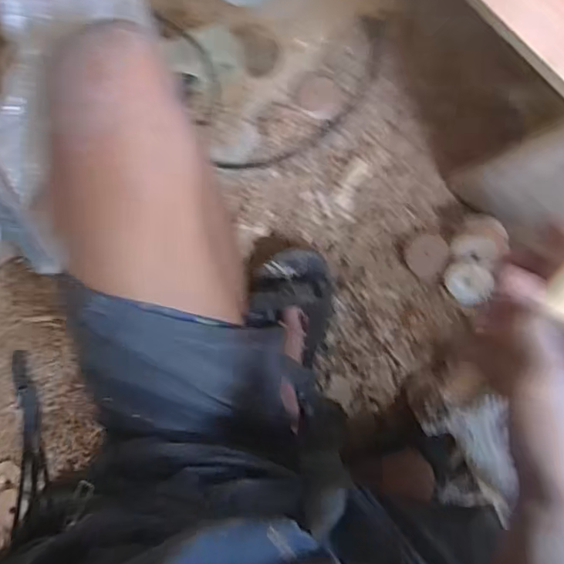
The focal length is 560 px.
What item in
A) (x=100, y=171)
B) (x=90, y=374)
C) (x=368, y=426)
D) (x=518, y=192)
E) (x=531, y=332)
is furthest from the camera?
(x=368, y=426)

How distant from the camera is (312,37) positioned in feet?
2.266

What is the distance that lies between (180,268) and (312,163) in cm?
31.8

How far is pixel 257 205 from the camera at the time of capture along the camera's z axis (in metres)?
0.703

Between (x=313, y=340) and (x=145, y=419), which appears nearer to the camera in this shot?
(x=145, y=419)

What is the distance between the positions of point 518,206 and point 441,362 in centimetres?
21.9

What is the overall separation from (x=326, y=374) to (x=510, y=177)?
314 mm

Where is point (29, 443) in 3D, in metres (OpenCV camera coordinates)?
(-0.186, 0.119, 0.408)

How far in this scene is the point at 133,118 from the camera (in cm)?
40.7

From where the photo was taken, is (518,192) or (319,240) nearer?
(518,192)

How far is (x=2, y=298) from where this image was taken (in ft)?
2.390

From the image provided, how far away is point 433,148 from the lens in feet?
2.303

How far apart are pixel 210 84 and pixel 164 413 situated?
0.391 m

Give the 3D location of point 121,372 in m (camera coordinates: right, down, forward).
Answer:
(-0.127, 0.071, 0.438)

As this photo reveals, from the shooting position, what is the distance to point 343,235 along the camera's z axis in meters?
0.685

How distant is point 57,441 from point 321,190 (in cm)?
46.5

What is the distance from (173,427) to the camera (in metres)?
0.441

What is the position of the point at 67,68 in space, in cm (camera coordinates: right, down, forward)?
(-15.7, -15.7, 40.1)

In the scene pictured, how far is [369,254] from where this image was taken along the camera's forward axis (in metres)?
0.684

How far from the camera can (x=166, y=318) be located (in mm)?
433

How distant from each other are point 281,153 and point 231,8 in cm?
19.4

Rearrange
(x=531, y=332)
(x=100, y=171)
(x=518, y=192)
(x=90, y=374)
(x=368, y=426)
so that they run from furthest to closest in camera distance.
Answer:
(x=368, y=426) > (x=518, y=192) > (x=90, y=374) > (x=100, y=171) > (x=531, y=332)

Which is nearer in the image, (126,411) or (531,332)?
(531,332)
